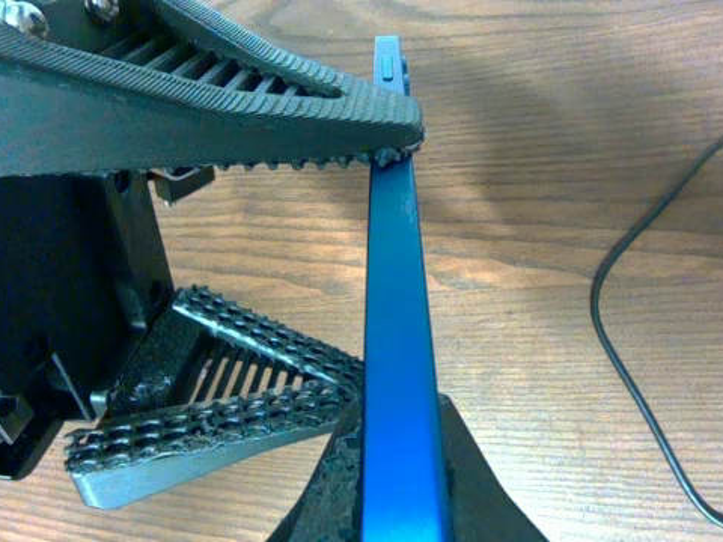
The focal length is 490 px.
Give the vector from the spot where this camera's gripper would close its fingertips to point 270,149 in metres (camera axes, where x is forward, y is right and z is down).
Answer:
(-0.013, -0.020, -0.055)

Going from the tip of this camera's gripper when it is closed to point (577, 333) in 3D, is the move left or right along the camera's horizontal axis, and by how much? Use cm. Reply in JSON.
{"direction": "right", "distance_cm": 12.9}

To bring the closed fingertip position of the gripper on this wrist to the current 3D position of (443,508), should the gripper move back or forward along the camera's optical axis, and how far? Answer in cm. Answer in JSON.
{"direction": "back", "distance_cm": 3.8}

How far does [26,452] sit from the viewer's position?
126mm

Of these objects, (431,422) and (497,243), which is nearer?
(431,422)

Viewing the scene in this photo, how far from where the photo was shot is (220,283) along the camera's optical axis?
0.381 metres

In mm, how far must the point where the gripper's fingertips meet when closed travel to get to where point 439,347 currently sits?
229

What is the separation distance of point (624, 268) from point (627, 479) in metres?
0.124

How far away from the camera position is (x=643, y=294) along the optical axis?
0.289m

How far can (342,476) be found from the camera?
0.226 feet

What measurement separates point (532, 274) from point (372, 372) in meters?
0.267

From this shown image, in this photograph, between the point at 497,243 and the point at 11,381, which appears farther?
the point at 497,243

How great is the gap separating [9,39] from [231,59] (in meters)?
0.039

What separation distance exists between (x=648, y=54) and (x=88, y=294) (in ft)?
1.224

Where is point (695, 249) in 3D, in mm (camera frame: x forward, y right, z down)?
(287, 205, -13)

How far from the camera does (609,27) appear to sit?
343 mm

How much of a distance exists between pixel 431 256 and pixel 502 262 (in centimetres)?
4.8

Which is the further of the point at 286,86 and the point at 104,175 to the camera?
the point at 104,175

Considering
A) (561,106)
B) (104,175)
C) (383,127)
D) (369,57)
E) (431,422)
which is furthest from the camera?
(369,57)

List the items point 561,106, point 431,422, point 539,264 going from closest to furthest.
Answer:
point 431,422 < point 539,264 < point 561,106

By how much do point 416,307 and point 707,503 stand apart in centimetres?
27.8

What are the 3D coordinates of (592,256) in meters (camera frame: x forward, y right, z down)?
(0.304, 0.148, -0.009)

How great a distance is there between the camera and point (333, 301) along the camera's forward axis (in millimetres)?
350

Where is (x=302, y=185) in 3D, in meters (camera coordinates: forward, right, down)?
(0.384, -0.046, -0.066)

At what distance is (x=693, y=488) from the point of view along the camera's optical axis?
0.837 feet

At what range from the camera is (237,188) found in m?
0.401

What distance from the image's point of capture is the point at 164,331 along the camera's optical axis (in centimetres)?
15.3
